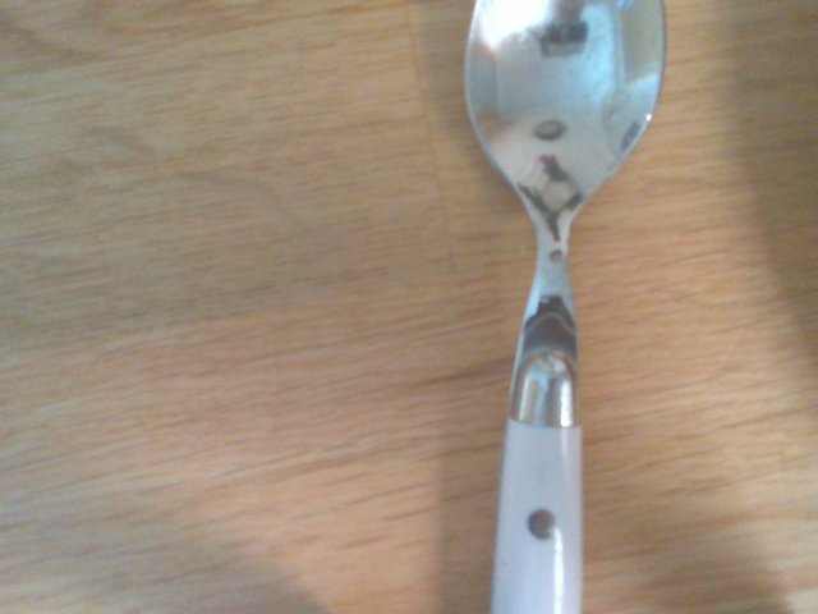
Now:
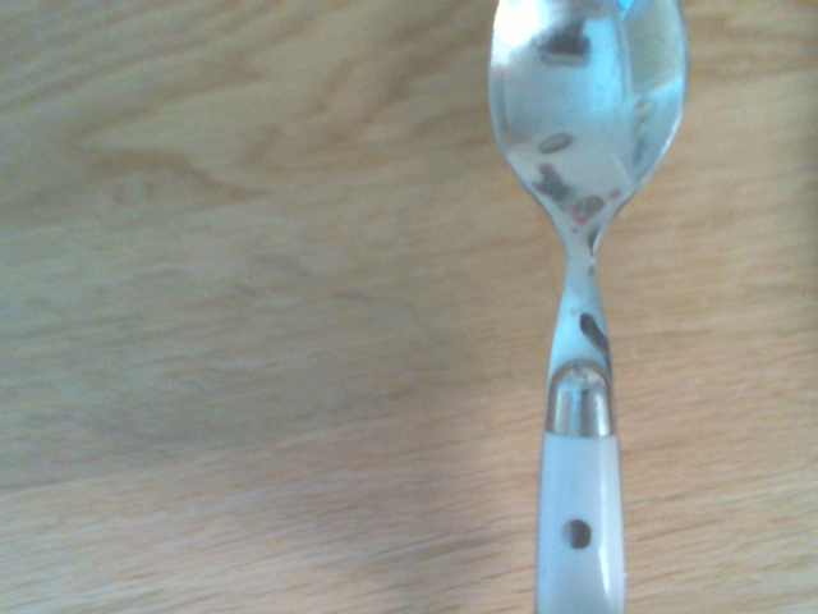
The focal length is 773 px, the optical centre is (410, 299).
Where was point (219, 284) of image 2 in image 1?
[42, 158]
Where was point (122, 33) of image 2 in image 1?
out of view
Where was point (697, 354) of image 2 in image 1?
[589, 249]
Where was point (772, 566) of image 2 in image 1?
[676, 492]
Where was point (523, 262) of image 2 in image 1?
[398, 143]
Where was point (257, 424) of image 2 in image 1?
[81, 323]
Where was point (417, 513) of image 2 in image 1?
[270, 431]
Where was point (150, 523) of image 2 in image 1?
out of view
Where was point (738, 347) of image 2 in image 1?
[633, 241]
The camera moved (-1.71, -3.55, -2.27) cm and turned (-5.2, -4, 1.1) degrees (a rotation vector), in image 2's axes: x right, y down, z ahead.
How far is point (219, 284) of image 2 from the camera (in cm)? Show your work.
In image 1: (42, 158)
Lens distortion: small
Corrected for the turn = (42, 158) rotated by (5.2, 4, -1.1) degrees = (96, 96)
Parallax in y = 96 - 284 = -188 px
Pixels from centre = 96 - 299 = -203 px
Depth = (focal length * move down - pixels from centre * move ahead) / parallax = (773 * (-3.55) - (-203) * (-2.27)) / (-188) = (-2744.15 - 460.81) / (-188) = -3204.96 / (-188) = 17.0 cm
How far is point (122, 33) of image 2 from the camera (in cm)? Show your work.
In image 1: out of view, so can't triangulate
Estimated depth ~ 17.0 cm
